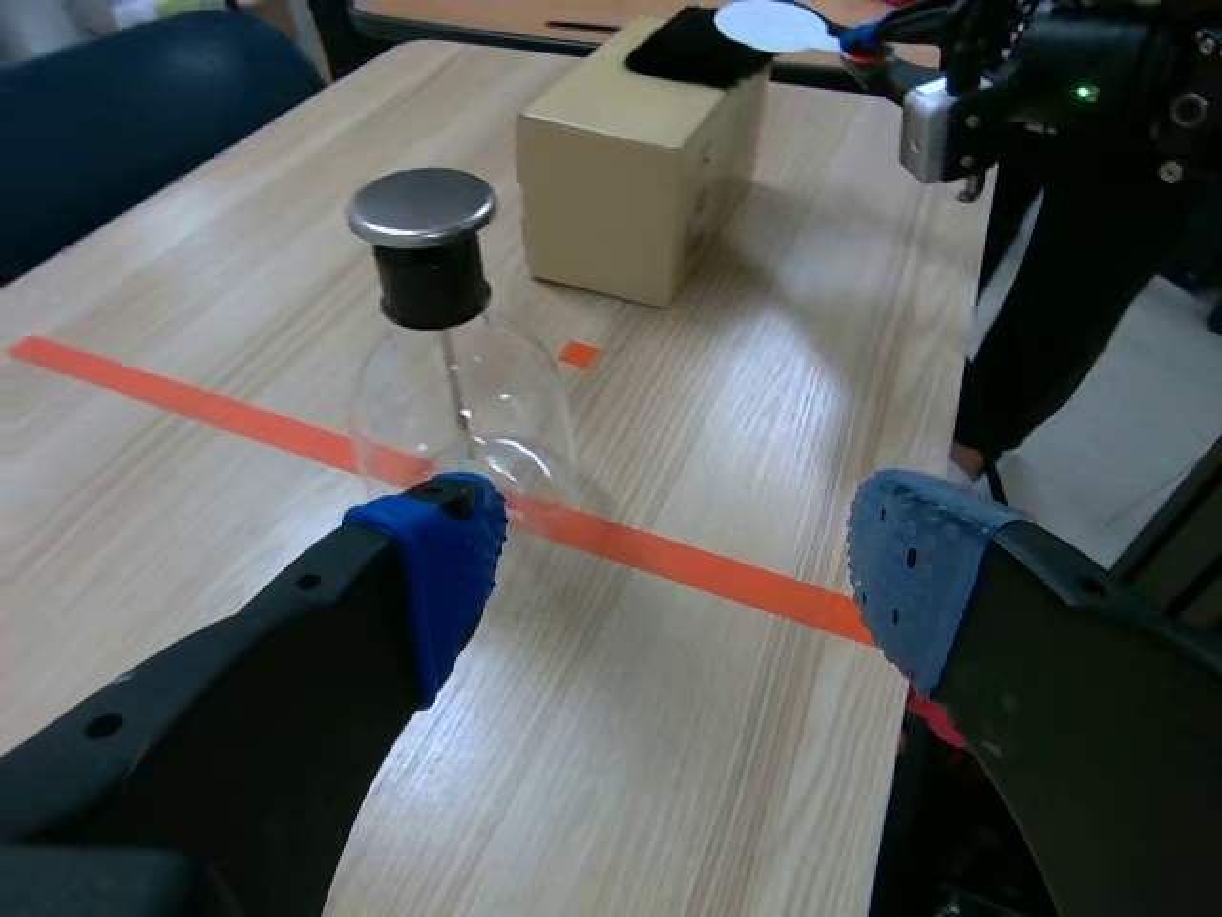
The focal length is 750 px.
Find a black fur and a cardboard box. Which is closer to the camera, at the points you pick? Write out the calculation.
Black fur: at (697, 42), depth ≈ 43.7 cm
Cardboard box: at (640, 163), depth ≈ 39.4 cm
Depths: 39.4 < 43.7
Closer: cardboard box
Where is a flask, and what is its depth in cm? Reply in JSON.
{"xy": [459, 392], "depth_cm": 28.9}
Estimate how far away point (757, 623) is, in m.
0.315
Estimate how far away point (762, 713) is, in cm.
28.8
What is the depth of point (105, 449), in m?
0.388
